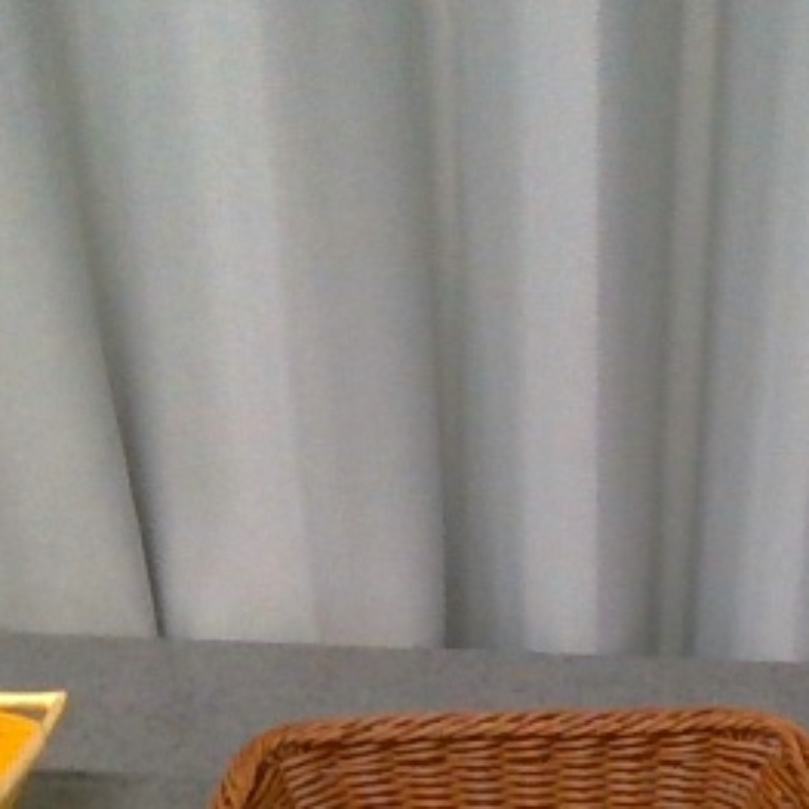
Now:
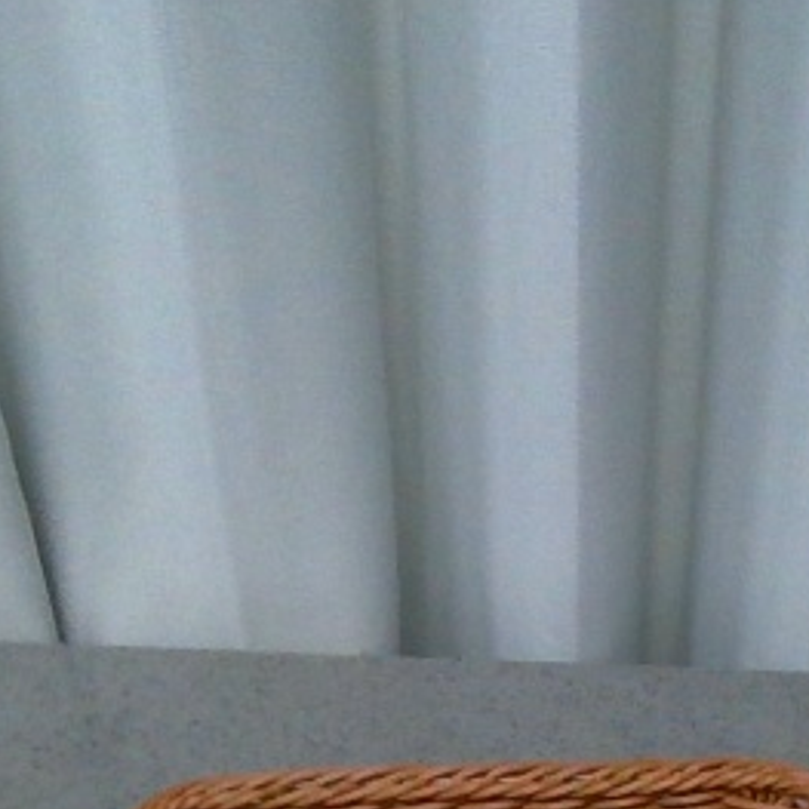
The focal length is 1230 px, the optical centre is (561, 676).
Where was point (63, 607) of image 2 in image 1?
[163, 607]
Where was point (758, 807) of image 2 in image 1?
[738, 745]
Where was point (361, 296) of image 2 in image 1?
[420, 347]
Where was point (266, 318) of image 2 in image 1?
[343, 364]
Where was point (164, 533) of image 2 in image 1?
[252, 542]
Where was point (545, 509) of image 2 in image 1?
[570, 522]
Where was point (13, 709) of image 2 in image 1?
[125, 687]
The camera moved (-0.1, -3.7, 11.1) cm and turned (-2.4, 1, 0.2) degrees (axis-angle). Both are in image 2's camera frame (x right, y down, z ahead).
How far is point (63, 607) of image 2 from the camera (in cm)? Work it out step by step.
Match in image 1: (163, 607)
Lens distortion: small
Without the rotation = (163, 607) rotated by (2.4, -1, -0.2) degrees = (137, 556)
Shift in x = 137 − 63 = 74 px
Pixels from centre = 137 − 561 = -424 px
Depth = (focal length × move right − pixels from centre × move ahead) ÷ shift = (1230 × (-0.1) − (-424) × 11.1) ÷ 74 = (-123 − (-4706.4)) ÷ 74 = 4583.4 ÷ 74 = 61.9 cm
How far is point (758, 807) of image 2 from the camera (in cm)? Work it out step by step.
Match in image 1: (738, 745)
Lens distortion: small
Without the rotation = (738, 745) rotated by (2.4, -1, -0.2) degrees = (716, 693)
Shift in y = 693 − 807 = -114 px
Pixels from centre = 693 − 676 = 17 px
Depth = (focal length × move down − pixels from centre × move ahead) ÷ shift = (1230 × (-3.7) − 17 × 11.1) ÷ (-114) = (-4551 − 188.7) ÷ (-114) = -4739.7 ÷ (-114) = 41.6 cm
